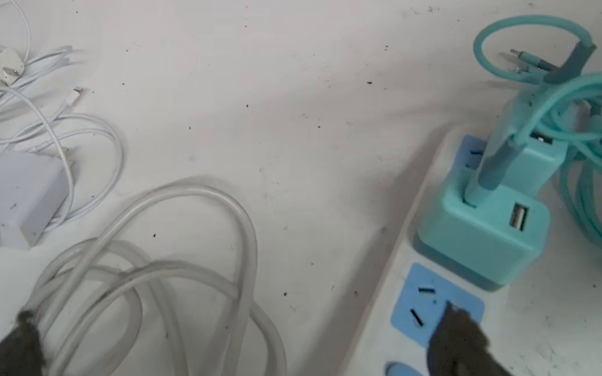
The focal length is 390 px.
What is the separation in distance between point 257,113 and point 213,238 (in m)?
0.10

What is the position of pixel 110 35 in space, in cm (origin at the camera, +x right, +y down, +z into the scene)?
(-18.3, -13.6, 33.5)

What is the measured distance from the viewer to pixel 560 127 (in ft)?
0.68

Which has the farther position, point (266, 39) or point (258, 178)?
point (266, 39)

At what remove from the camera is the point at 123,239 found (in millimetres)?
245

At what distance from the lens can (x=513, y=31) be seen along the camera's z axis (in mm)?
356

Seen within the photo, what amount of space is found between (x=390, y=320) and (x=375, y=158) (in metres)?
0.11

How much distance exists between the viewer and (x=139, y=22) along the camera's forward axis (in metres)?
0.35

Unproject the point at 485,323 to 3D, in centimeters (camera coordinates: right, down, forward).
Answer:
(8.1, 5.5, 21.2)

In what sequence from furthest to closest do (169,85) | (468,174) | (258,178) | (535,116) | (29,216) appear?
1. (169,85)
2. (258,178)
3. (29,216)
4. (468,174)
5. (535,116)

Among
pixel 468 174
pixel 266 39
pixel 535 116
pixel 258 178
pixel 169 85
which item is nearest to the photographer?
pixel 535 116

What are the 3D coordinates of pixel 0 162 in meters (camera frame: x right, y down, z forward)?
(-0.199, -0.014, 0.230)

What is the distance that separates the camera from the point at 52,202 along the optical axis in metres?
0.23

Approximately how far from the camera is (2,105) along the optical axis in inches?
11.37

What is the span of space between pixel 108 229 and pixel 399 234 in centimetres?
17.6

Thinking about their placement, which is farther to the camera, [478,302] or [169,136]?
[169,136]

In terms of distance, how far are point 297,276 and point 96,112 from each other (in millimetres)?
198

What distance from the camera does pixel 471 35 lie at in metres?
0.35

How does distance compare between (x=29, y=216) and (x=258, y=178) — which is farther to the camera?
(x=258, y=178)

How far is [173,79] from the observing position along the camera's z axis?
1.023ft

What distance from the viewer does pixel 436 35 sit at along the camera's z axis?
0.35 meters

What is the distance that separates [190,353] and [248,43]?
0.24 m
